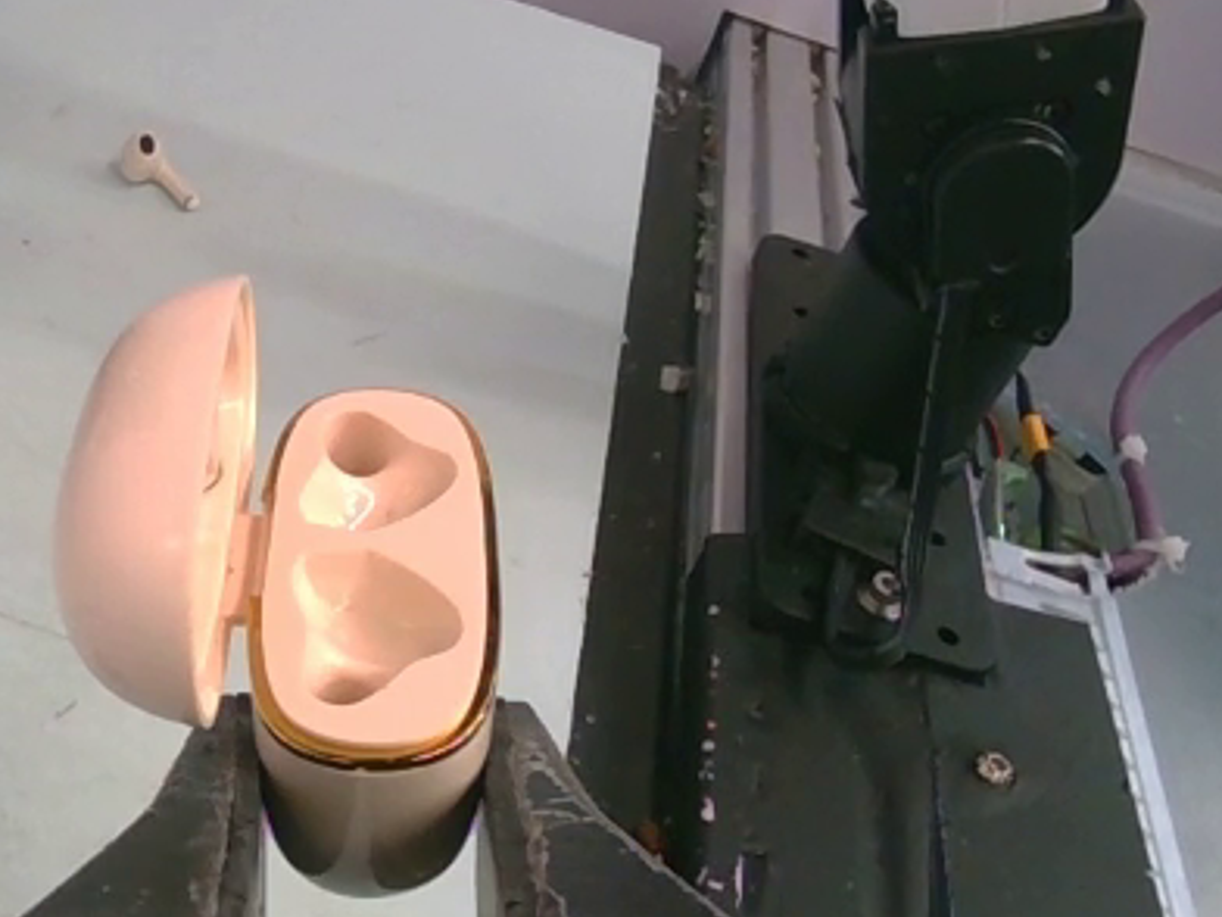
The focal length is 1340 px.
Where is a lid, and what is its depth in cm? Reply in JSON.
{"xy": [160, 460], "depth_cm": 11.3}
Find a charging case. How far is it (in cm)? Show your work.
Position in the image: (344, 569)
Endpoints: (98, 374), (487, 744)
Span in pixels = √((487 - 98)² + (744 - 374)²) = 537 px
Actual span ≈ 4.7 cm
Depth = focal length × actual span / span in pixels = 1340 × 4.7 / 537 = 11.7 cm
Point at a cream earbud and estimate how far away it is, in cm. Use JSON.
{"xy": [144, 163], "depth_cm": 43.7}
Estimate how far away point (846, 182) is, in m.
0.563
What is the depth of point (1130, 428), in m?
0.465
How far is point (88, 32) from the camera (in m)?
0.506
